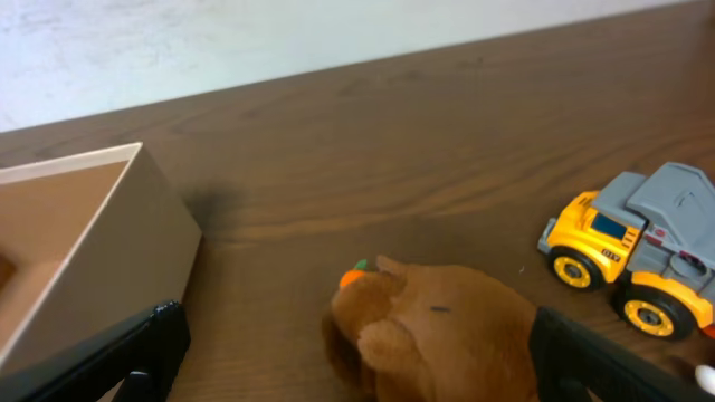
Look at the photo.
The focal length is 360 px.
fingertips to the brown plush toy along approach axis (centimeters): 4.7
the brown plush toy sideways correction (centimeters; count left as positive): -3.1
